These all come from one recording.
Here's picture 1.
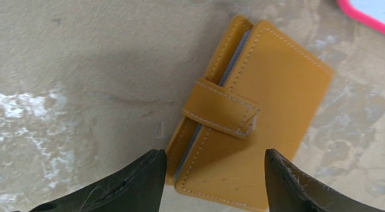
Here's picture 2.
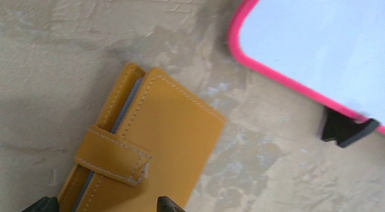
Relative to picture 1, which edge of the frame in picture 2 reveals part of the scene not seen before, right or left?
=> right
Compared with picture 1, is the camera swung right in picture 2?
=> yes
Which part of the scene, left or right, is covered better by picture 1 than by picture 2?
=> left
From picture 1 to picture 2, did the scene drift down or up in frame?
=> down
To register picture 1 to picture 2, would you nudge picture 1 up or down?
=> down
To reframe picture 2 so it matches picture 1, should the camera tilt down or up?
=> down
